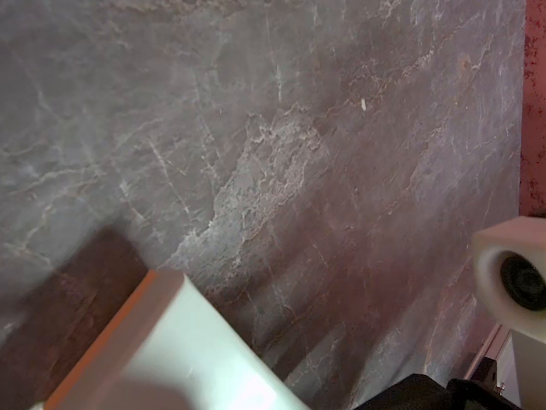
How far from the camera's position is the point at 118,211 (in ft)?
0.349

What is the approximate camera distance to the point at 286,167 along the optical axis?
0.531 feet

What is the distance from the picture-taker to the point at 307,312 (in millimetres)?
182

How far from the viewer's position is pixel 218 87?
132 mm

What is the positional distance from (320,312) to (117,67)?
0.465 ft

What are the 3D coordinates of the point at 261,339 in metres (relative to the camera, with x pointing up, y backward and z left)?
(-0.055, -0.159, 0.006)

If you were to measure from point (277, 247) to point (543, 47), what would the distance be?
1.523 feet

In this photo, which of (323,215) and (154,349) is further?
(323,215)

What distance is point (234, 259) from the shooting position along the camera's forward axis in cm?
14.4

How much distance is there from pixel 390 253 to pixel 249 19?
6.15 inches

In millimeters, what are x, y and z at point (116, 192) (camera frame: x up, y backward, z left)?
(4, -105, 48)

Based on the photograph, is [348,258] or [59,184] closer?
[59,184]

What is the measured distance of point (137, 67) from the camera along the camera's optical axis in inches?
4.28

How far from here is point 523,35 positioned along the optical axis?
0.382 m

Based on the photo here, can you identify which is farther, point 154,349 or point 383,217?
point 383,217

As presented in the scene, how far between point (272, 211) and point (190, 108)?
0.055 m

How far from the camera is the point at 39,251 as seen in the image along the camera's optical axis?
0.296ft

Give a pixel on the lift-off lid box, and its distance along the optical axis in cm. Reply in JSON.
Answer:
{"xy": [181, 392], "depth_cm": 9.0}
